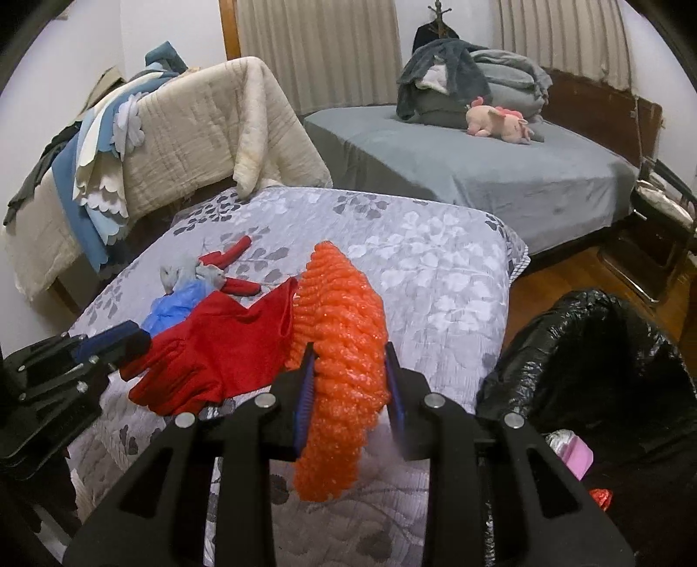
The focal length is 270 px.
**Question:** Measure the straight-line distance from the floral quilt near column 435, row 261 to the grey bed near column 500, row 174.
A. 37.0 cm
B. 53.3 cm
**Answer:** B

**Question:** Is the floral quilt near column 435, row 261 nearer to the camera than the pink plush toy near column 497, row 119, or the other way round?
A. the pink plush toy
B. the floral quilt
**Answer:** B

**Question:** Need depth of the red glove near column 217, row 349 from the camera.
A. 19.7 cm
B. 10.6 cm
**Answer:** A

